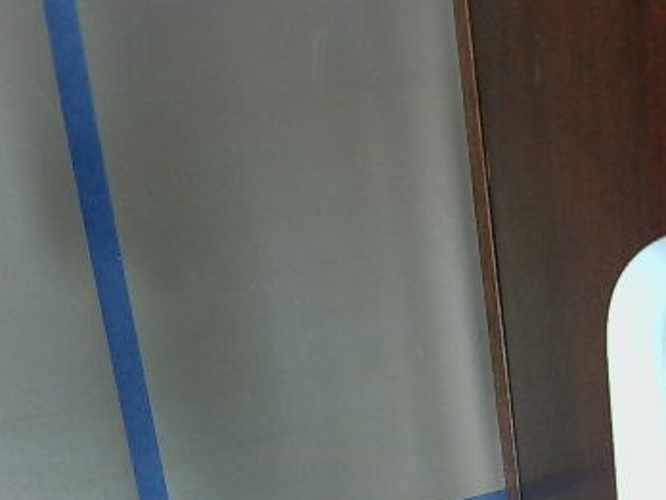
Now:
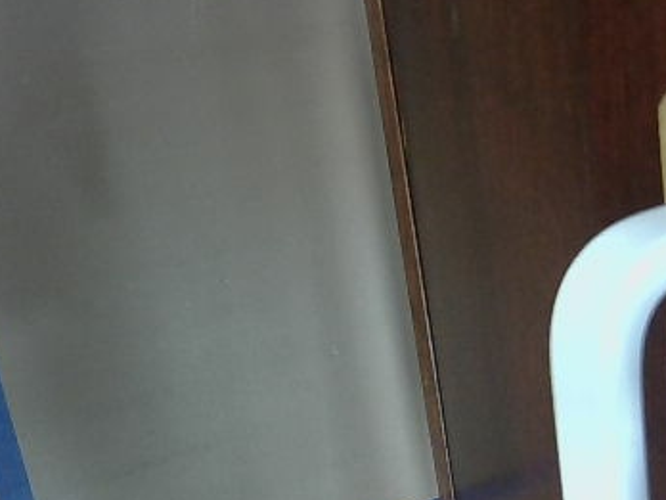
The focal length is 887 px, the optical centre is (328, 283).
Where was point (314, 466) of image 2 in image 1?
[397, 452]
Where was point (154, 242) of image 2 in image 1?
[272, 251]
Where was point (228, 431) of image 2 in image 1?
[325, 417]
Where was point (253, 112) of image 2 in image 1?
[360, 144]
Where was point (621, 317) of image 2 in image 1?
[662, 307]
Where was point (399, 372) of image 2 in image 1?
[474, 374]
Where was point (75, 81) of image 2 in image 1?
[217, 115]
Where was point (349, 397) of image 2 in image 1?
[429, 394]
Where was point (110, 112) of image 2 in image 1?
[243, 141]
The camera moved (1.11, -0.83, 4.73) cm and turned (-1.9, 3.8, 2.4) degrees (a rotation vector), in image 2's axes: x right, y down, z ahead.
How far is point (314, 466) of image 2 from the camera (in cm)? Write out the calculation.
Match in image 1: (397, 452)
Lens distortion: small
With the camera's turn undone = (397, 452) rotated by (1.9, -3.8, -2.4) degrees = (344, 419)
Parallax in y = 419 - 466 = -47 px
Pixels from centre = 419 - 283 = 136 px
Depth = (focal length × move down - pixels from centre × move ahead) / parallax = (887 × (-0.83) - 136 × 4.73) / (-47) = (-736.21 - 643.28) / (-47) = -1379.49 / (-47) = 29.4 cm
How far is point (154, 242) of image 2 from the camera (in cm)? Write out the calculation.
Match in image 1: (272, 251)
Lens distortion: small
With the camera's turn undone = (272, 251) rotated by (1.9, -3.8, -2.4) degrees = (211, 225)
Parallax in x = 211 - 154 = 57 px
Pixels from centre = 211 - 328 = -117 px
Depth = (focal length × move right - pixels from centre × move ahead) / parallax = (887 × 1.11 - (-117) × 4.73) / 57 = (984.57 - (-553.41)) / 57 = 1537.98 / 57 = 27.0 cm
